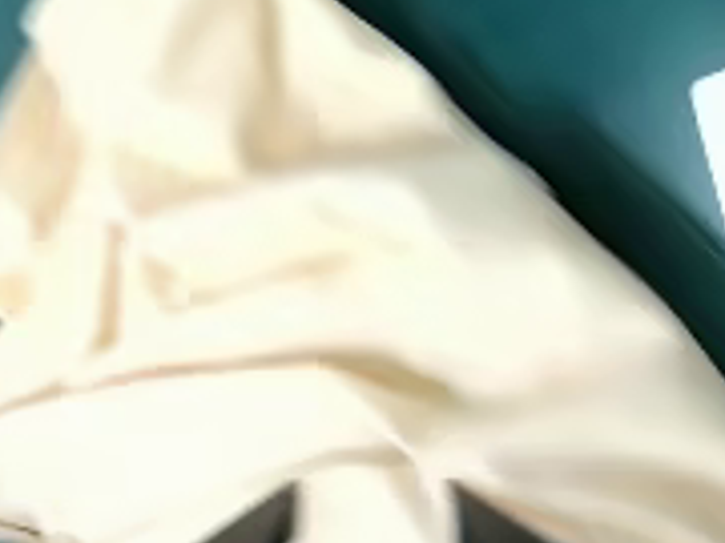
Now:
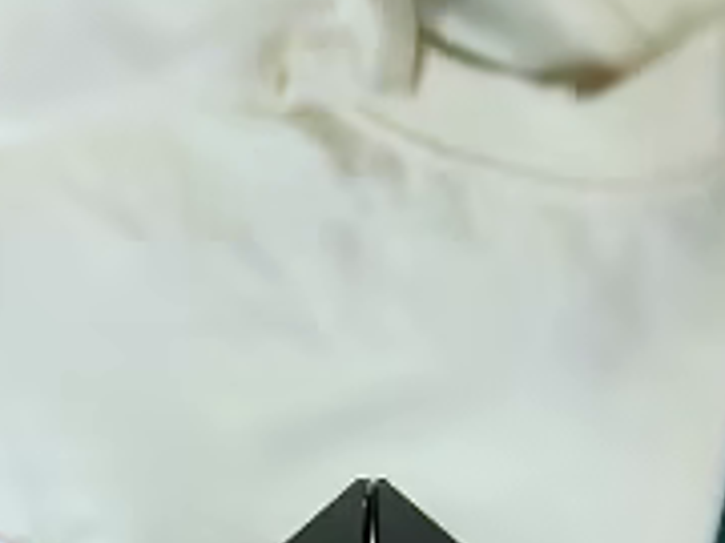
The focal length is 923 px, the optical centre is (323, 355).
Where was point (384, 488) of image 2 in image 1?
on the gripper
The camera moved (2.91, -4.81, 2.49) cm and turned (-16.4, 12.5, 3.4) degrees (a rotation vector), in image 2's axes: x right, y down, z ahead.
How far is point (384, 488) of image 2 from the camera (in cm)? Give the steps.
Match in image 1: it moves with the camera, so can't triangulate
Depth by eye ≈ 15.9 cm
